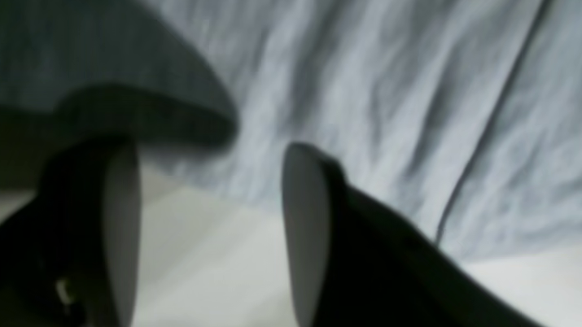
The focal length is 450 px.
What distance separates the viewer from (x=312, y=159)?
0.10m

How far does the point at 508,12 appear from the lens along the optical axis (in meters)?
0.14

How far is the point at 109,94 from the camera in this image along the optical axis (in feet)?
0.31

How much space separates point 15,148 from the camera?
0.301 feet

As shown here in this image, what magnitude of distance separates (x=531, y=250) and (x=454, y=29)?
0.17 metres

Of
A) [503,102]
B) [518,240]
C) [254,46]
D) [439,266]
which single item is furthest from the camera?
[518,240]

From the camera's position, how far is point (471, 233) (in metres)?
0.21

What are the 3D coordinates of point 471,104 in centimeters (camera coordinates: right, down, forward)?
(5.4, -1.7, 15.3)

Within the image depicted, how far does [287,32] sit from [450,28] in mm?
48

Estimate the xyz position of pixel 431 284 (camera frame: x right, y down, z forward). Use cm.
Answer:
(2.1, 1.8, 7.0)

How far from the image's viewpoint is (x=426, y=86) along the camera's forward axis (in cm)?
14.0

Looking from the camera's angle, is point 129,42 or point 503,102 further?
point 503,102

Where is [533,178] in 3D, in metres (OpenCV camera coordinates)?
(0.096, 0.007, 0.201)

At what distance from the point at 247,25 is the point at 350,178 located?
0.07 metres

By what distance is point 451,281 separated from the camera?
0.237 feet

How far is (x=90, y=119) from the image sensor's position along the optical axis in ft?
0.32

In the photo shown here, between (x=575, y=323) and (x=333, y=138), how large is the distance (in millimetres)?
400

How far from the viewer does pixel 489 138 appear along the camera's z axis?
169mm

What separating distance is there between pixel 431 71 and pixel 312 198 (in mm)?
62

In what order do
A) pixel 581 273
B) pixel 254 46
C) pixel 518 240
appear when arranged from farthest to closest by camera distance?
pixel 581 273 > pixel 518 240 > pixel 254 46

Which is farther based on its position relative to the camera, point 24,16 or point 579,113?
point 579,113

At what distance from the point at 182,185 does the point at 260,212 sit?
30 mm

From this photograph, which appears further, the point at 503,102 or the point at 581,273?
the point at 581,273
